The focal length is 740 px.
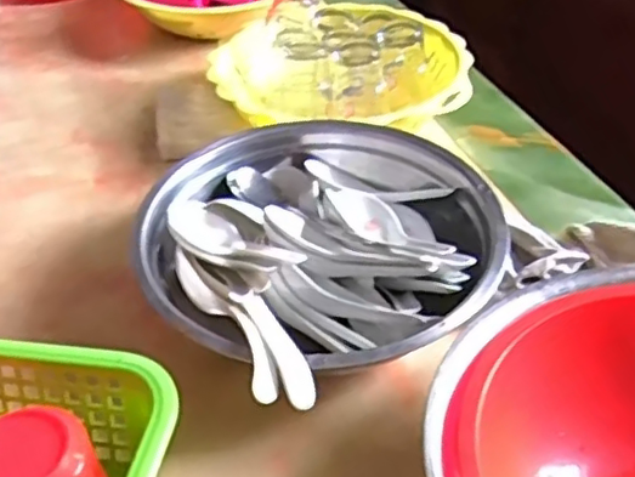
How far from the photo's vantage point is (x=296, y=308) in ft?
1.647

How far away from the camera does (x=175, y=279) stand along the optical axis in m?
0.534

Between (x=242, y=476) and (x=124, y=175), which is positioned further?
(x=124, y=175)

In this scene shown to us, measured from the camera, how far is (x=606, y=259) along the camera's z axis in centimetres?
56.8

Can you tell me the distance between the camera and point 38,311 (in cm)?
57.8

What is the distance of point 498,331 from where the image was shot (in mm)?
444

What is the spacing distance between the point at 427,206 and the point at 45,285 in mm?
313

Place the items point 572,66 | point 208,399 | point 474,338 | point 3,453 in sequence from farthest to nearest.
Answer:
point 572,66 → point 208,399 → point 474,338 → point 3,453

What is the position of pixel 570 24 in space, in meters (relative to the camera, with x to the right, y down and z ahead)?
(0.389, -0.329, 1.153)

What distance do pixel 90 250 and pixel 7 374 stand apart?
0.198 metres

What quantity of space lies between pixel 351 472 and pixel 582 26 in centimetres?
91.4

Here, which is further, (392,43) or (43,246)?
(392,43)

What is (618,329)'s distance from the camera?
0.465m

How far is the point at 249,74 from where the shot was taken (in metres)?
0.762

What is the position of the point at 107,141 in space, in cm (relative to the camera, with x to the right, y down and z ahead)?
(-21.1, -9.8, 74.4)

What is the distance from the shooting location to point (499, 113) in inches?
30.42

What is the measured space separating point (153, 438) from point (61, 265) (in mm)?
275

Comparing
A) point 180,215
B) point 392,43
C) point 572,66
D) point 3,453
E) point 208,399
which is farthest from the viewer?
point 572,66

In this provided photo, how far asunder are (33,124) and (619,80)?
0.795m

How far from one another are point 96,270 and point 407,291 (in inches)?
10.16

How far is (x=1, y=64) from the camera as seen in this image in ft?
2.894

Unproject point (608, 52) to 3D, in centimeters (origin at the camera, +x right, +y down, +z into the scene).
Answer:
(42.2, -26.9, 108.7)

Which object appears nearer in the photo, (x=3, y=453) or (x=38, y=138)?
(x=3, y=453)
